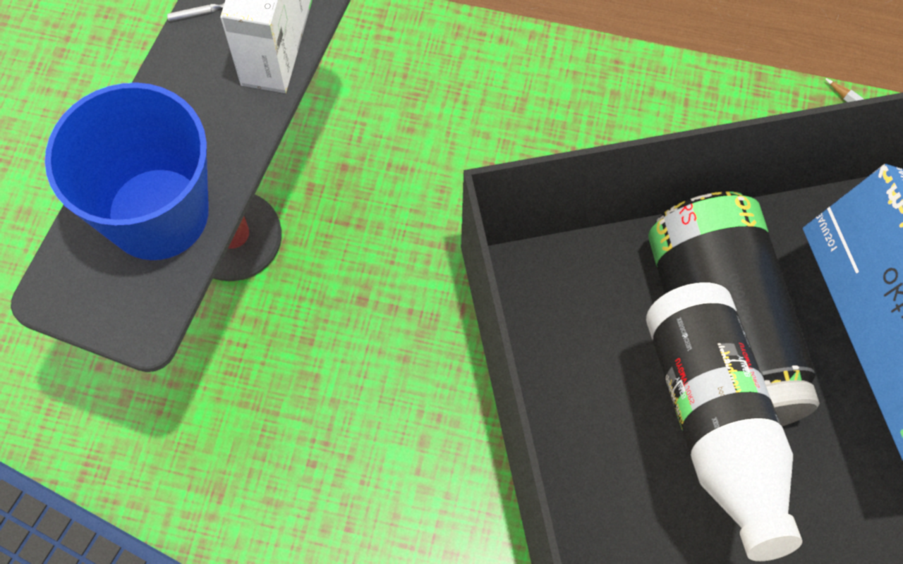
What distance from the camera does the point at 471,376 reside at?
81.8 centimetres

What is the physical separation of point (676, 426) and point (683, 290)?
0.126 meters

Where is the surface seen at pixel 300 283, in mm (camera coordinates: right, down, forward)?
(-106, 1, 843)

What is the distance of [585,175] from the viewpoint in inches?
30.57

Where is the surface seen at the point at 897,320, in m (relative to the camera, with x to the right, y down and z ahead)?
(0.268, 0.023, 0.720)

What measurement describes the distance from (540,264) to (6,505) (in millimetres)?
389

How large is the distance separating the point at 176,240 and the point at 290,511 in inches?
8.58

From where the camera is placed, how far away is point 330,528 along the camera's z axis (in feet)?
2.557

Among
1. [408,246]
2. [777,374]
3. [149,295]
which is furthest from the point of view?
[408,246]

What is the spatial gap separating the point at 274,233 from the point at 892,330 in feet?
1.368

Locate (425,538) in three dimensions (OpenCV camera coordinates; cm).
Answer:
(-1.7, 16.7, 77.7)

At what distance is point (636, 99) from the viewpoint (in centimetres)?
90.0

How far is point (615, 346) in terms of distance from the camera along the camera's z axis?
2.704 ft

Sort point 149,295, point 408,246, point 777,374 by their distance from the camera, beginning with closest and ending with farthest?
point 149,295
point 777,374
point 408,246

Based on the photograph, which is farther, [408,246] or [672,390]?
[408,246]

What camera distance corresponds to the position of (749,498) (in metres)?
0.647

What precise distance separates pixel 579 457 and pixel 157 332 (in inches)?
11.56

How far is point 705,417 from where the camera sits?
26.46 inches

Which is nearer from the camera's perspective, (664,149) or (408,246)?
(664,149)

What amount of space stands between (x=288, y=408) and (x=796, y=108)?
43.7 centimetres

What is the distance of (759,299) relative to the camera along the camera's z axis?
75.6 cm

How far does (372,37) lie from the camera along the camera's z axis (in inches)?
36.19

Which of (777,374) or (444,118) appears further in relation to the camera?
(444,118)
